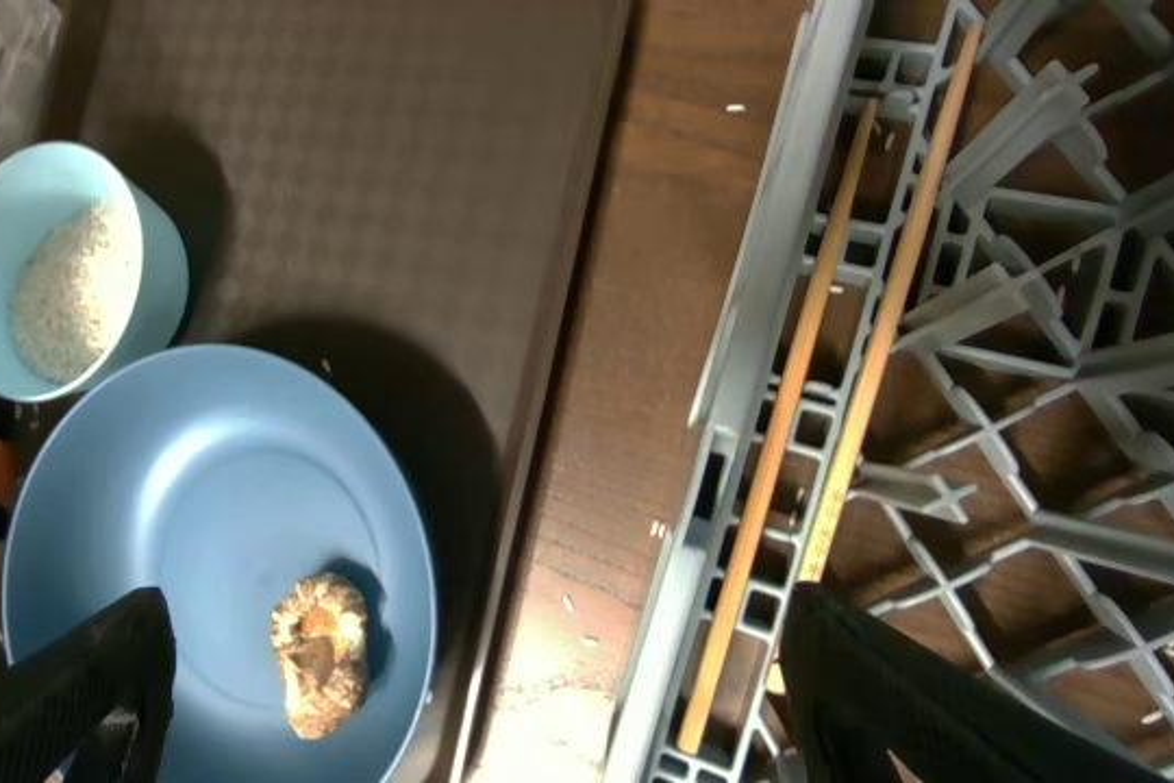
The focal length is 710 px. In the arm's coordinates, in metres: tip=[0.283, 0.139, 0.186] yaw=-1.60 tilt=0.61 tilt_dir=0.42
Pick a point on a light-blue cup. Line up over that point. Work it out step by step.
Light-blue cup: at (57, 177)
Going straight down, the gripper lands at: (628, 531)
Error right in the image ~ -0.265 m
Error up in the image ~ 0.161 m
Image right, in the arm's axes = (cos(yaw), sin(yaw)) = (cos(-1.60), sin(-1.60)) = (-0.029, -1.000)
Image up, in the arm's axes = (-sin(yaw), cos(yaw)) = (1.000, -0.029)
Move = error right * image right + error up * image up = -0.265 * (-0.029, -1.000) + 0.161 * (1.000, -0.029) = (0.169, 0.260) m
Goal = tip + move = (0.283, 0.139) + (0.169, 0.260) = (0.452, 0.399) m
Distance to move = sqrt(0.169**2 + 0.260**2) = 0.310 m
Lined up before the move (within 0.02 m)? 0.310 >= 0.02, so no
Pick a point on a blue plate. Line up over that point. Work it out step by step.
Blue plate: at (216, 486)
Going straight down, the gripper lands at: (628, 531)
Error right in the image ~ -0.188 m
Error up in the image ~ 0.015 m
Image right, in the arm's axes = (cos(yaw), sin(yaw)) = (cos(-1.60), sin(-1.60)) = (-0.029, -1.000)
Image up, in the arm's axes = (-sin(yaw), cos(yaw)) = (1.000, -0.029)
Move = error right * image right + error up * image up = -0.188 * (-0.029, -1.000) + 0.015 * (1.000, -0.029) = (0.020, 0.188) m
Goal = tip + move = (0.283, 0.139) + (0.020, 0.188) = (0.303, 0.327) m
Distance to move = sqrt(0.020**2 + 0.188**2) = 0.189 m
Lined up before the move (within 0.02 m)? 0.189 >= 0.02, so no
